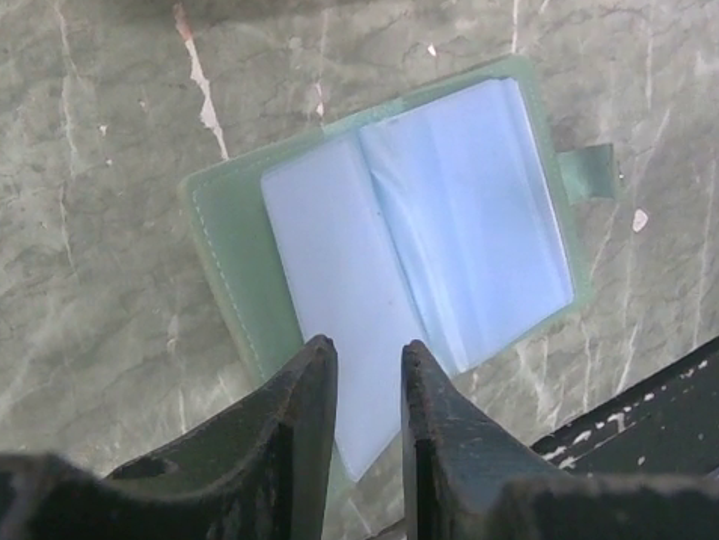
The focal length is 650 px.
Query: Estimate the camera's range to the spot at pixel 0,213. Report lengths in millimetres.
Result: 181
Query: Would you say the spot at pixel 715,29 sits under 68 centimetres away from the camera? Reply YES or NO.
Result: YES
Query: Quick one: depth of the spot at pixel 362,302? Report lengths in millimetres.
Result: 194
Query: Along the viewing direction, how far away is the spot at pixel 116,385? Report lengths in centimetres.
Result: 19.7
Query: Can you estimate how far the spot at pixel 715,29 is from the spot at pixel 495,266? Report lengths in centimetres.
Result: 17.4
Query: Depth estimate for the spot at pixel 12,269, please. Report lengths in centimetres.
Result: 18.3
